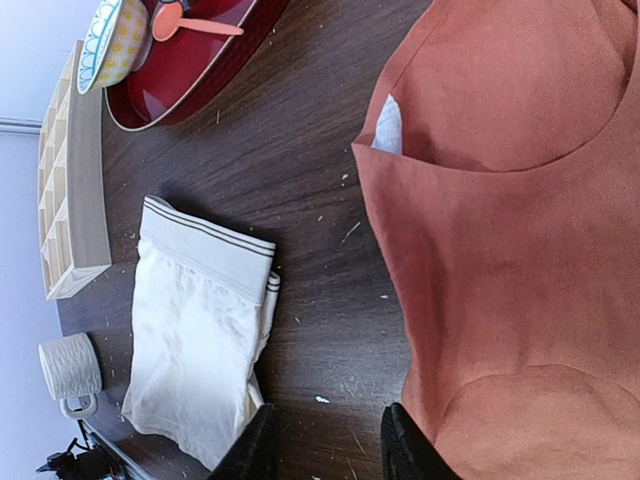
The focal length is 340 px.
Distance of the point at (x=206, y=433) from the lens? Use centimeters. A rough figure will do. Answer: 25
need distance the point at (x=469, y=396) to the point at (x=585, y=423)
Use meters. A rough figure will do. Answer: 0.05
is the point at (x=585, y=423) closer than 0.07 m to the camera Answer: No
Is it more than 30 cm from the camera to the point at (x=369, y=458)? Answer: No
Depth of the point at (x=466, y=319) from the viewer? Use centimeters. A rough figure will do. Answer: 12
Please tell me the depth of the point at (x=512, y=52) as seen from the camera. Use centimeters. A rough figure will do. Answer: 10
